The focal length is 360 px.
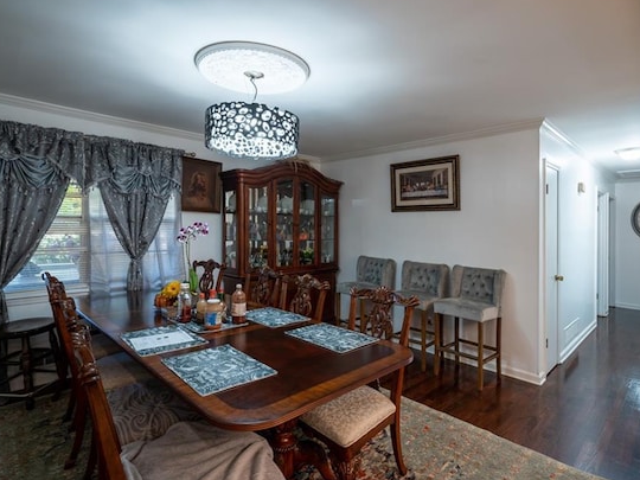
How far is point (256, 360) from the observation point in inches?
64.0

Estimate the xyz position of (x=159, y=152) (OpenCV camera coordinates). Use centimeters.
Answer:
(-154, -84, 351)

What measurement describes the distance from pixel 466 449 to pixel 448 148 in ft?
9.06

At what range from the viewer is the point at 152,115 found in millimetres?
3208

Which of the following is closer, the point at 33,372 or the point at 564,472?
the point at 564,472

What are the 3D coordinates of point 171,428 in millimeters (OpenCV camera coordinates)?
(-631, 802, 1548)

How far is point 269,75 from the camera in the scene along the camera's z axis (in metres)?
2.11

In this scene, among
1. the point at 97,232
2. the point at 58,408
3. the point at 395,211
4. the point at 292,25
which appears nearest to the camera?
the point at 292,25

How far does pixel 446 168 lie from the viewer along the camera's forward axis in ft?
12.2

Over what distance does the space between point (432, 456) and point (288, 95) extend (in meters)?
2.58

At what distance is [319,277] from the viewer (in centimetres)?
463

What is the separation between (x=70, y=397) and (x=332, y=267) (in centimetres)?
302

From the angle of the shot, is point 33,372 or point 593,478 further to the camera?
point 33,372

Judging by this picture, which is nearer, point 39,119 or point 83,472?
point 83,472

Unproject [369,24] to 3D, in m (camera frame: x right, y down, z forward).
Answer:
(0.24, -1.03, 1.72)

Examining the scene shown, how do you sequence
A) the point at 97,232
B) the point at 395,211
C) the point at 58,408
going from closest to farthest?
the point at 58,408 < the point at 97,232 < the point at 395,211

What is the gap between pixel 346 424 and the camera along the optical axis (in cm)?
161

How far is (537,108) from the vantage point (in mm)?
2788

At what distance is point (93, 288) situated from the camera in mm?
3274

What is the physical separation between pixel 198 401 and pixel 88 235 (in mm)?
2632

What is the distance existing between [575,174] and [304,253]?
3.28 m

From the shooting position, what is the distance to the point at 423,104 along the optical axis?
2.79 meters

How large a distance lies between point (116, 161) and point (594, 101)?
389cm
